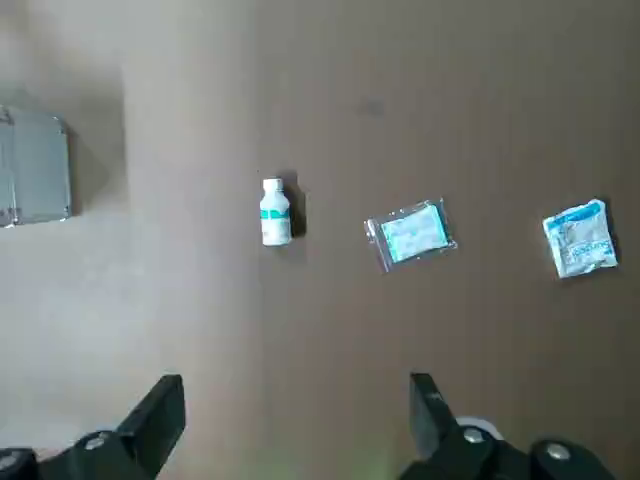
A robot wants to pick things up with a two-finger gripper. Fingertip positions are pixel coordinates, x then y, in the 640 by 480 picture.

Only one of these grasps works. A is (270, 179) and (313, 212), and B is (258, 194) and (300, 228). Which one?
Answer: B

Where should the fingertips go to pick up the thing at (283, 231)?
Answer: [[257, 212], [296, 209]]

